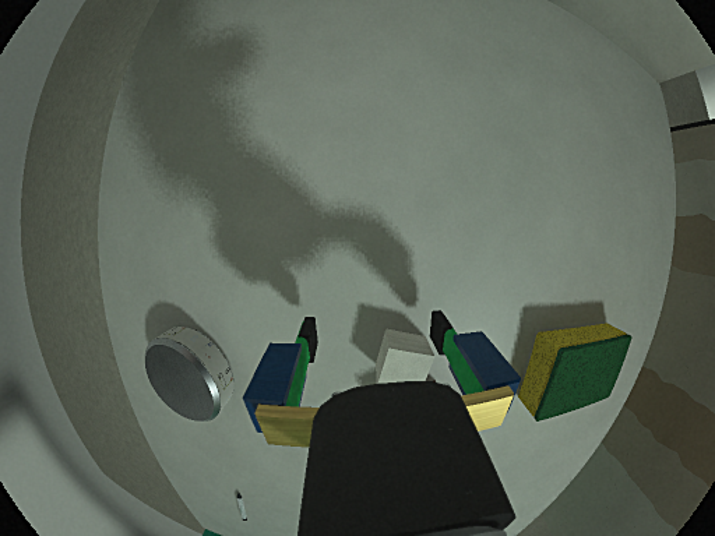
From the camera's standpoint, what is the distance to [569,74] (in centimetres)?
13.4

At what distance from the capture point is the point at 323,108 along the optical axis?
0.511ft

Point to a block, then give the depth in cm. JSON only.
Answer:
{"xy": [402, 358], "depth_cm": 15.3}

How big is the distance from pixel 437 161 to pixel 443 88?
0.193 ft

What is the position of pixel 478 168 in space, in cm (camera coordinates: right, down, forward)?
(8.5, -7.0, 15.8)

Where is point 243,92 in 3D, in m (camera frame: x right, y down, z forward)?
(-0.088, -0.135, 0.154)

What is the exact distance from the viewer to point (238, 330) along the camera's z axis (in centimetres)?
18.8

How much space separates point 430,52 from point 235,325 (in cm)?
26.3

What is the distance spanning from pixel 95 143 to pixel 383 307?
2.25 meters

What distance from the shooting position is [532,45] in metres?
0.13

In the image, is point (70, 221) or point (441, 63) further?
point (70, 221)

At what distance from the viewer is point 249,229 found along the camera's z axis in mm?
173

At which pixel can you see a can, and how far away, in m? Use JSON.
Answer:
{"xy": [189, 373], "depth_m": 0.159}

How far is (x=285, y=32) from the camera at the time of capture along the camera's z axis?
14.3 cm

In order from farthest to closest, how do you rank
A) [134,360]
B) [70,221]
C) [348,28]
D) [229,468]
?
[70,221]
[229,468]
[134,360]
[348,28]

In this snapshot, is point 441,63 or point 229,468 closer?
point 441,63

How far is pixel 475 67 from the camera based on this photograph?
143mm

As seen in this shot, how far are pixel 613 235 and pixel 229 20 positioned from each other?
41.3 centimetres

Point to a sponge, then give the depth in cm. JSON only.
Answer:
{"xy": [573, 369], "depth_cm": 14.2}

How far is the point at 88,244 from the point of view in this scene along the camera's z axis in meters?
1.13
